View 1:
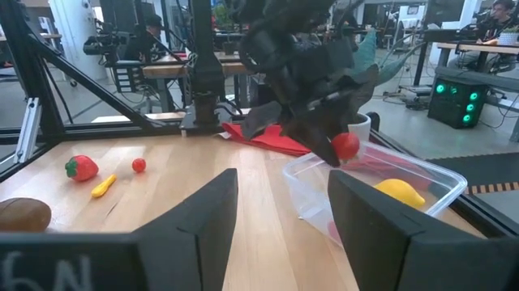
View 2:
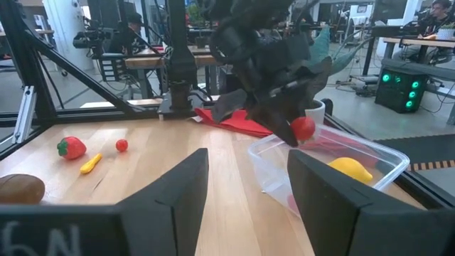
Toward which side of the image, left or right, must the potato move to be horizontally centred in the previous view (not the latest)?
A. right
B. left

A

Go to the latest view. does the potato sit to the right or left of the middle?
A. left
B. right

A

